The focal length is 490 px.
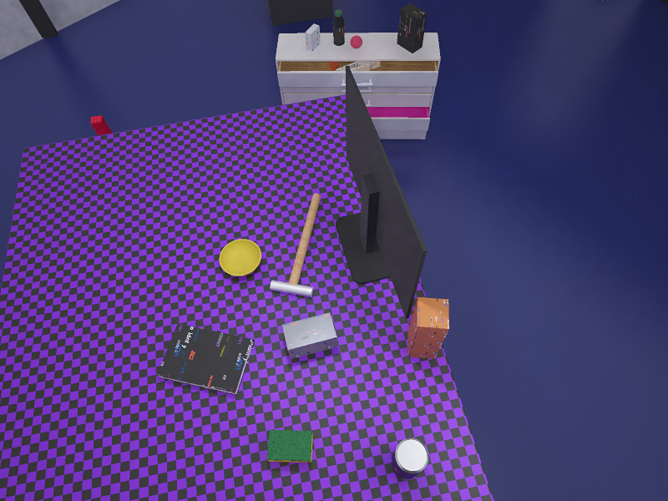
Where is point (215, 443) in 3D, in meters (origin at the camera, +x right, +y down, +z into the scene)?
(-0.267, 0.437, 1.102)

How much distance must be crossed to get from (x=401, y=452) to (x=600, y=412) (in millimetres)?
1149

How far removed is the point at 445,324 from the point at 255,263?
55.7 centimetres

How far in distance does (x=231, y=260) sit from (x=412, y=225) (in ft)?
2.00

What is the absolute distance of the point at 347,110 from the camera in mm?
1234

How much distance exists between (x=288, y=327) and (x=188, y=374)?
10.37 inches

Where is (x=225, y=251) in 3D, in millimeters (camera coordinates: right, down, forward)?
(-297, 3, 1328)

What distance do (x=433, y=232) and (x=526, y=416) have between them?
824mm

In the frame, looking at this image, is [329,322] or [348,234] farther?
[348,234]

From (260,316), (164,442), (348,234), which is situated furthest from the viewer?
(348,234)

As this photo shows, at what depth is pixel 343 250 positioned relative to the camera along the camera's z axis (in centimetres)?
134.2

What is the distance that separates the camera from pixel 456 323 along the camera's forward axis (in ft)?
6.34

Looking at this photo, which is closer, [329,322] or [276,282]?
[329,322]

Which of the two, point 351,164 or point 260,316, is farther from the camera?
point 351,164

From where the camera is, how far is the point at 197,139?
1.57 meters

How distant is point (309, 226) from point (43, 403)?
782 millimetres

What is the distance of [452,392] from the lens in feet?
3.76

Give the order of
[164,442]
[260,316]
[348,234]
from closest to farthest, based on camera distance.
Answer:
[164,442] < [260,316] < [348,234]

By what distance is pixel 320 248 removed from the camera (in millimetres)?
1353

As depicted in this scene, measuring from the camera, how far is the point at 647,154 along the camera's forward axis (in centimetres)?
233.6

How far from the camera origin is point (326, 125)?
1586mm

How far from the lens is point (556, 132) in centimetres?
242.5

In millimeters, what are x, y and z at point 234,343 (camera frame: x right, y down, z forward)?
(-245, 229, 1198)
